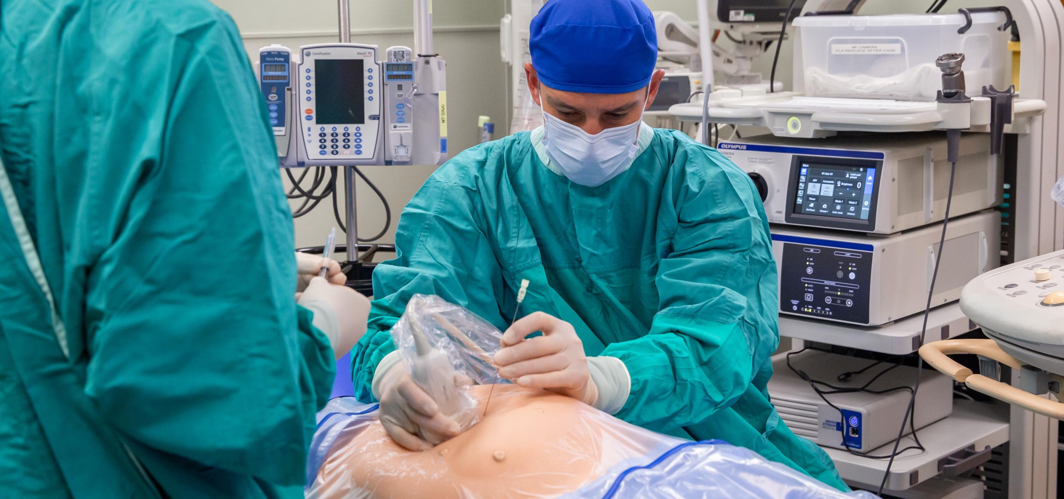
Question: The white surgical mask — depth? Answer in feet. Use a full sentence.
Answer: From the lens, the white surgical mask is about 6 feet away.

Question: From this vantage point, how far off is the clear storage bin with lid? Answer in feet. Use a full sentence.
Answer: The depth of the clear storage bin with lid is 8 feet.

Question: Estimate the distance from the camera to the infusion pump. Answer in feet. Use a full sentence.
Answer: Relative to the camera, the infusion pump sits at a depth of 10 feet.

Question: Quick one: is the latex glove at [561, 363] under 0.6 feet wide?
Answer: yes

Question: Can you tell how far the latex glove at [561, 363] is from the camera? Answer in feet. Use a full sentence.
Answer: The latex glove at [561, 363] has a depth from the camera of 6 feet.

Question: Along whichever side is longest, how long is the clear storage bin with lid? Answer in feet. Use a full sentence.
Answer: The physical length of the clear storage bin with lid comes to roughly 1 foot.

